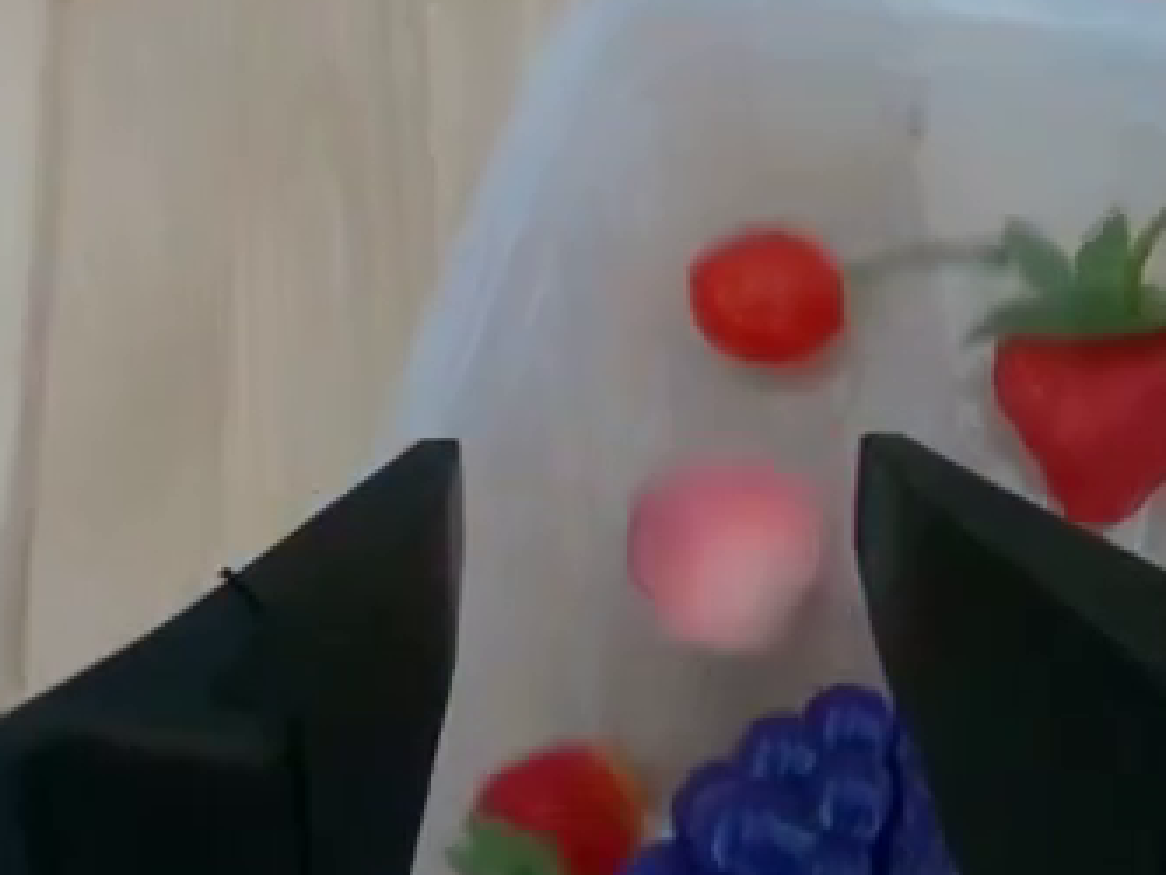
### Getting the strawberry at [1111, 393] to the red cherry means moving it which way on screen, right or left?
Left.

### Considering the gripper fingers open to 5 centimetres, is the red cherry too wide to fit between them?
No.

